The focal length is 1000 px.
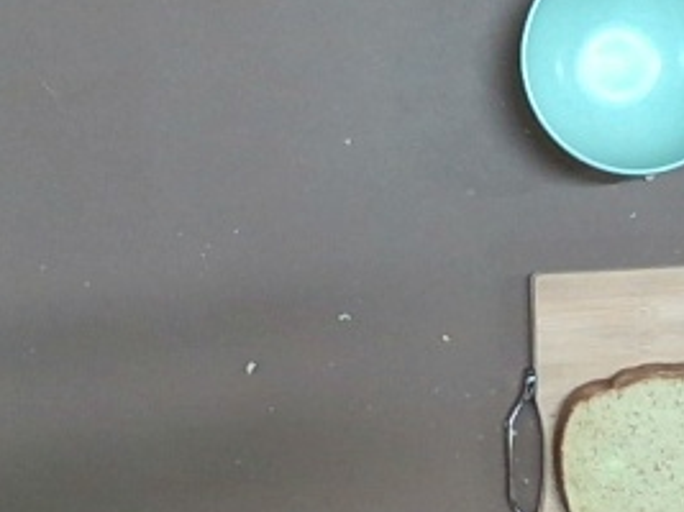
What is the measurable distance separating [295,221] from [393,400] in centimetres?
12.7

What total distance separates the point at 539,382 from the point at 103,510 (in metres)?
0.285

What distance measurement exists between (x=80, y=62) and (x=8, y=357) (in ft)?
0.612

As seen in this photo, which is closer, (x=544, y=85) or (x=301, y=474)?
(x=544, y=85)

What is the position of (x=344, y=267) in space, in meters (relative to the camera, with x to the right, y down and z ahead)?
(0.003, 0.007, 0.615)

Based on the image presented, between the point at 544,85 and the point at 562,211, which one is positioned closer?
the point at 544,85

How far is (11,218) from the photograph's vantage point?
24.38 inches

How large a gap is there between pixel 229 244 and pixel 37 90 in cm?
14.8

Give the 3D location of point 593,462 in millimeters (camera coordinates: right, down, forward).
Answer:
(157, 129, 609)

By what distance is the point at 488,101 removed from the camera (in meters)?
0.602

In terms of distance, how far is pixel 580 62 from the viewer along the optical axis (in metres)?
0.585

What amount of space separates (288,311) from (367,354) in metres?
0.056

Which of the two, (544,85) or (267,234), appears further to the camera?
(267,234)

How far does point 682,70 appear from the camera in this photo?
57.7 cm

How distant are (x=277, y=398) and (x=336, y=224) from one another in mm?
115

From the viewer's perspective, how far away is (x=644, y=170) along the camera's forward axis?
55.5 cm

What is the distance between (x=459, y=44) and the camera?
1.967 ft

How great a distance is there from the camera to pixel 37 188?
617mm

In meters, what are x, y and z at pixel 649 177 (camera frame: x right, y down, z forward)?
(0.191, -0.048, 0.602)

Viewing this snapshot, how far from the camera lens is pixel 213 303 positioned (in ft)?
2.033

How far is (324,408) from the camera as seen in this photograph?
623 millimetres
